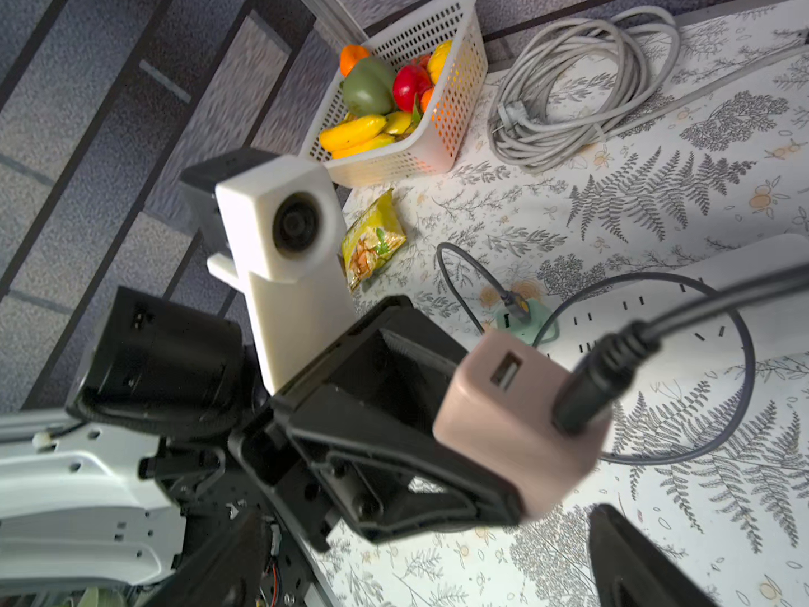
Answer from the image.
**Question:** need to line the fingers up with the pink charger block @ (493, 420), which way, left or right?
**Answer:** Right, I think.

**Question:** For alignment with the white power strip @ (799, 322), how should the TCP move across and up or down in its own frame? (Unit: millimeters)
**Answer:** It's 247 millimeters to the right and 28 millimeters down.

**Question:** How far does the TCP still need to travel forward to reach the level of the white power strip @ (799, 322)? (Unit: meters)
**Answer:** About 0.159 meters.

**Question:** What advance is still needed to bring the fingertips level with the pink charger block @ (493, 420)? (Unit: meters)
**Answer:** Looks like 0.012 meters.

